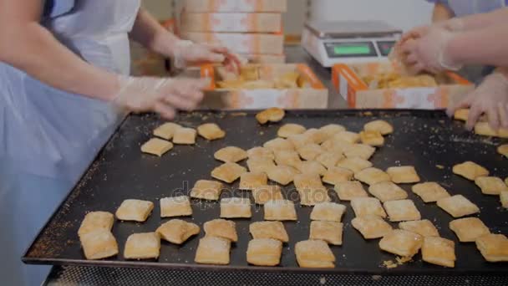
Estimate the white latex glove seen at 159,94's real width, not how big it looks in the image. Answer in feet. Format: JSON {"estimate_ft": 0.3}
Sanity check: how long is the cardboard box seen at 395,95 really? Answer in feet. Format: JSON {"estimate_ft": 1.1}
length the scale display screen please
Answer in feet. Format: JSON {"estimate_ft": 0.5}
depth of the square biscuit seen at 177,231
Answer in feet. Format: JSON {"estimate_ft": 4.8}
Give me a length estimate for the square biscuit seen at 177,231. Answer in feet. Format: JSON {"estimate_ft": 0.3}
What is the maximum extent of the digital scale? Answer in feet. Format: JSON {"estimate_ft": 1.0}
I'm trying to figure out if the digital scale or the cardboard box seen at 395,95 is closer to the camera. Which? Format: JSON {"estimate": "cardboard box"}
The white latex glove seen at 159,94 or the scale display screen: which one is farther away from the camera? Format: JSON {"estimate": "scale display screen"}
